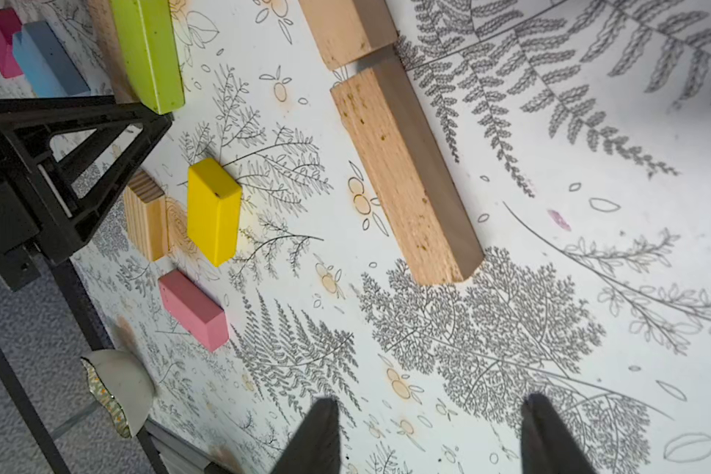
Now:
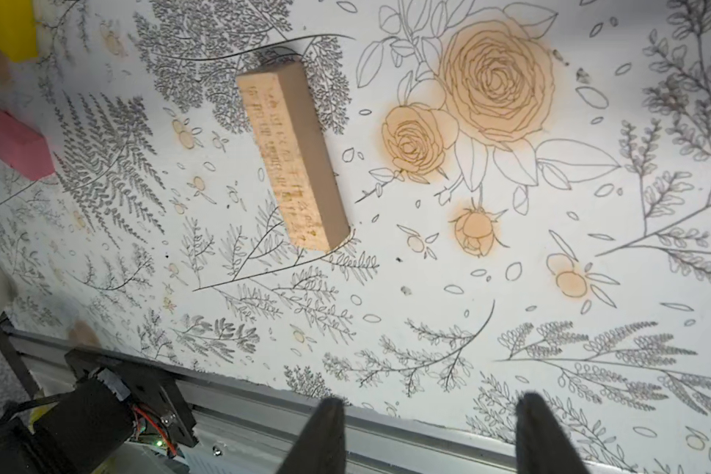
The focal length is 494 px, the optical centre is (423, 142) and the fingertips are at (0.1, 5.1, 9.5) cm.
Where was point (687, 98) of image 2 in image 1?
out of view
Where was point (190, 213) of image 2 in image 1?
[387, 441]
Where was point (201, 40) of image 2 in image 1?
[446, 328]
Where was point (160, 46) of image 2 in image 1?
[389, 309]
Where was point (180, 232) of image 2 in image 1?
[369, 449]
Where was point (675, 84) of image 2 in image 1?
out of view
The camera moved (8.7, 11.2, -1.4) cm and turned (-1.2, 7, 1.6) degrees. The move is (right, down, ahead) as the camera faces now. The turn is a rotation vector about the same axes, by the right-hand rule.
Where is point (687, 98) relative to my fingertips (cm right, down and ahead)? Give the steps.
In image 1: out of view, so can't triangulate
Depth ≈ 13.3 cm
Right of the camera = (x - centre x) × depth / focal length = (687 - 423) × 13.3 / 494 = 7.1 cm
Down from the camera = (y - centre y) × depth / focal length = (98 - 142) × 13.3 / 494 = -1.2 cm
From the fingertips = (right, down, depth) - fingertips = (7.1, -1.2, 13.3) - (0.1, 5.1, 9.5) = (7.0, -6.3, 3.8) cm
Would the fingertips close on that exact spot? no
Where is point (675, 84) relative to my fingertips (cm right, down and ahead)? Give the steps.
In image 1: out of view, so can't triangulate
Depth ≈ 13.3 cm
Right of the camera = (x - centre x) × depth / focal length = (675 - 423) × 13.3 / 494 = 6.8 cm
Down from the camera = (y - centre y) × depth / focal length = (84 - 142) × 13.3 / 494 = -1.6 cm
From the fingertips = (right, down, depth) - fingertips = (6.8, -1.6, 13.3) - (0.1, 5.1, 9.5) = (6.7, -6.7, 3.8) cm
Would the fingertips close on that exact spot? no
